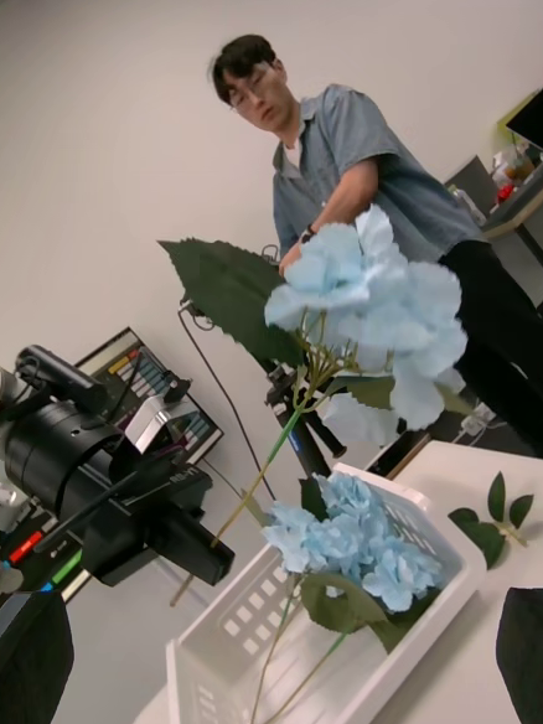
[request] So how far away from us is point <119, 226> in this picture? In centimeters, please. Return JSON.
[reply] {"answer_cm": 214}
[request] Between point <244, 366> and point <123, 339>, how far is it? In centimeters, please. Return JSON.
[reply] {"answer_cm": 54}
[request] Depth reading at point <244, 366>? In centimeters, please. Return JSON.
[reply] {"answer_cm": 222}
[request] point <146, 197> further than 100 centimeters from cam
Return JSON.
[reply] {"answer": true}
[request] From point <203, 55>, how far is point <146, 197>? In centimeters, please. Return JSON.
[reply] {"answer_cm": 70}
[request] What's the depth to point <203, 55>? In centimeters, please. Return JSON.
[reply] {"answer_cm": 217}
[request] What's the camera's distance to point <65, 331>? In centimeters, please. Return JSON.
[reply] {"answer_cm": 213}
